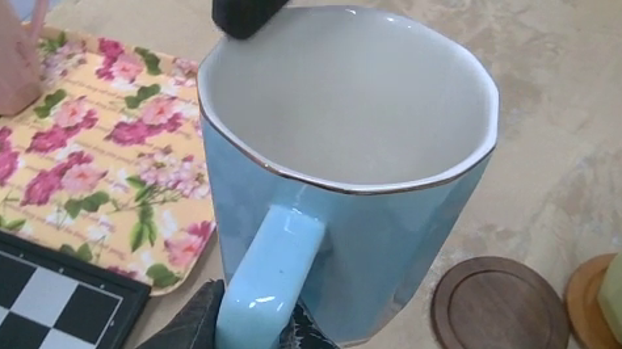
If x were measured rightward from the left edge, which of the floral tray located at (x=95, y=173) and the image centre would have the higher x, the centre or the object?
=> The centre
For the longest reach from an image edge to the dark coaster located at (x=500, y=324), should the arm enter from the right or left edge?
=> Left
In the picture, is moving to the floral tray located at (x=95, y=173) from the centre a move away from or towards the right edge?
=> Away from
